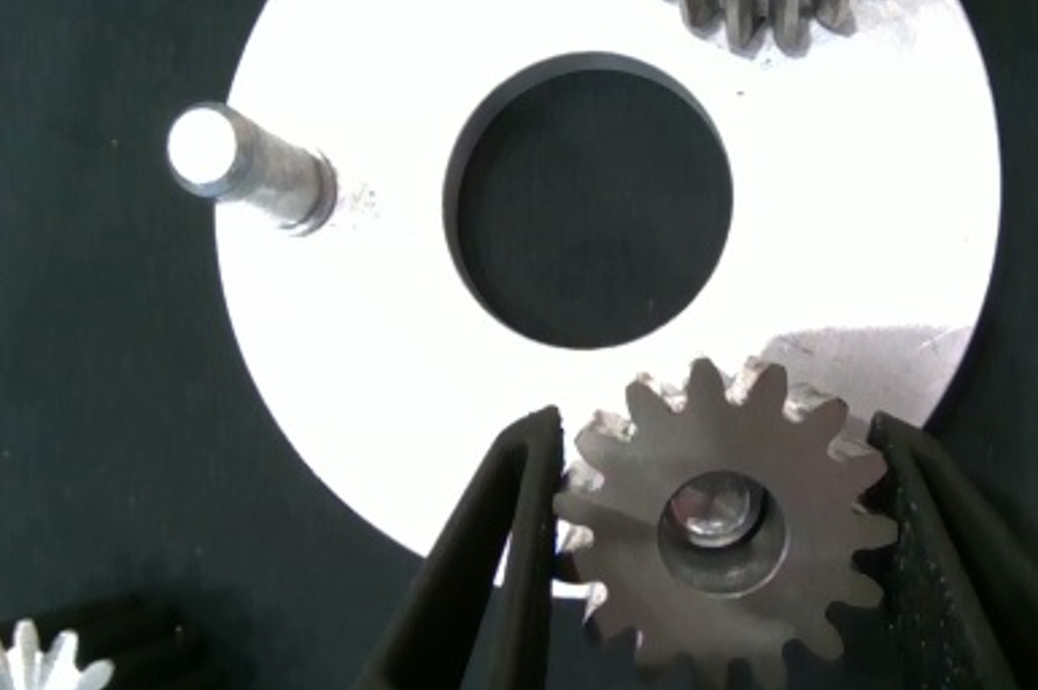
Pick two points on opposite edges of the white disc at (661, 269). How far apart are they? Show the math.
Actual span ≈ 13.5 cm
Edge pixels: (222, 269), (988, 269)
Span in the image = 988 − 222 = 766 px
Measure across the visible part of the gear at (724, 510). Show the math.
Actual span ≈ 3.6 cm
Edge pixels: (718, 369), (731, 660)
Span in the image = √((731 − 718)² + (660 − 369)²) = 291 px
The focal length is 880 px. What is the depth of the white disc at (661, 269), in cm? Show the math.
Depth = focal length × actual span ÷ span in the image = 880 × 13.5 ÷ 766 = 15.5 cm
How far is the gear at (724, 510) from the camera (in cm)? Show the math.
Depth = focal length × actual span ÷ span in the image = 880 × 3.6 ÷ 291 = 10.9 cm
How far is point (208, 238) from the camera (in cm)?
16.7
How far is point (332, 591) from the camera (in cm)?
16.8
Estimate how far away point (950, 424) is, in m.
0.15
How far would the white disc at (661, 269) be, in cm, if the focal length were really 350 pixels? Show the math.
Depth = focal length × actual span ÷ span in the image = 350 × 13.5 ÷ 766 = 6.2 cm
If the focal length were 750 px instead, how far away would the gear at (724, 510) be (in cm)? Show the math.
Depth = focal length × actual span ÷ span in the image = 750 × 3.6 ÷ 291 = 9.3 cm
